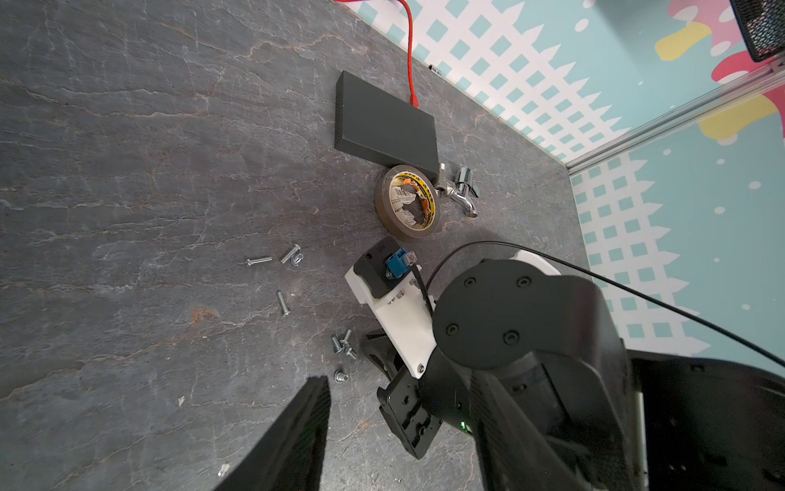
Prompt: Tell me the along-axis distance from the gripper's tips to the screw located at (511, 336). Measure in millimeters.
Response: 21

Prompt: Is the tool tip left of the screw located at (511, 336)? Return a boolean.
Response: True

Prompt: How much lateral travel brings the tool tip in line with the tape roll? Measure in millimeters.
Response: 17 to the right

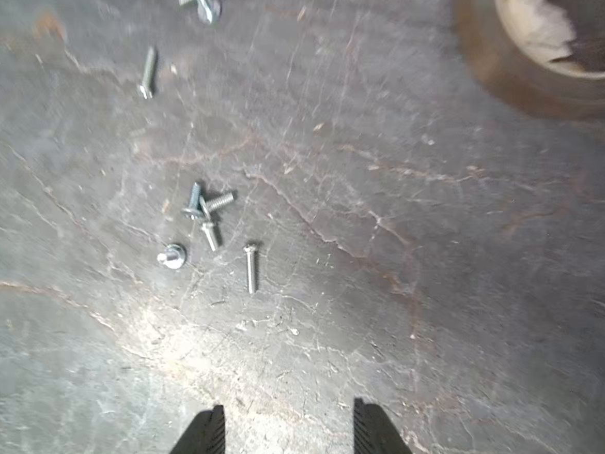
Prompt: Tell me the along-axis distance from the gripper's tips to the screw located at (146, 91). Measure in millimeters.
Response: 126

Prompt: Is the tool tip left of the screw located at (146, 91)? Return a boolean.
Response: False

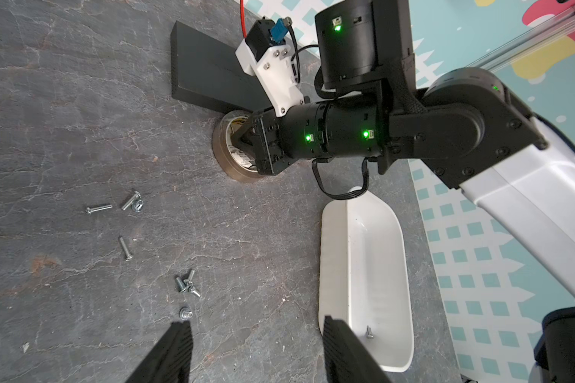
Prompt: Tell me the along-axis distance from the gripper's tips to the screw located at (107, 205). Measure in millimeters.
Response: 157

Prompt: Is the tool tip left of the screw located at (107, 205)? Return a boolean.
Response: False

